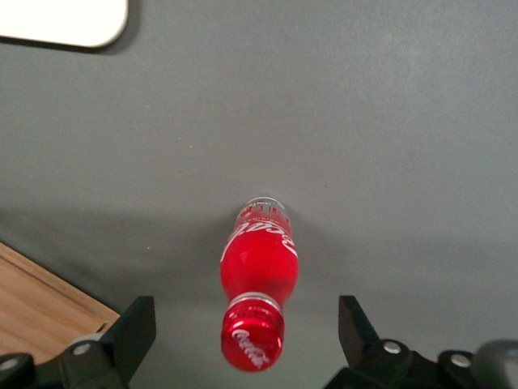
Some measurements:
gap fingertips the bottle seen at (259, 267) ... 0.9 inches
